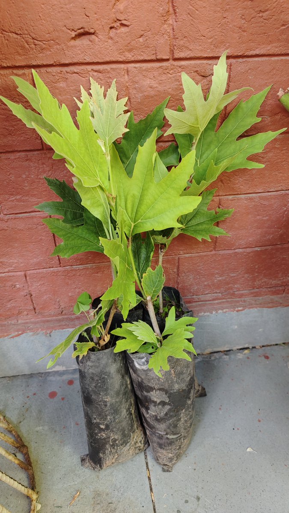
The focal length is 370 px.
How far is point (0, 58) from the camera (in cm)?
68.6
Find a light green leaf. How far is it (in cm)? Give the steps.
Location: (73, 138)
Edge pixels: (33, 72), (107, 189)
Size in pixels = sqrt((107 - 33)^2 + (189 - 72)^2) = 138 px
Actual size: about 19.0 cm
Depth = focal length * actual size / size in pixels = 370 * 19.0 / 138 = 50.9 cm
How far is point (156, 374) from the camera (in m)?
0.712
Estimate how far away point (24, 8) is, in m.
0.652
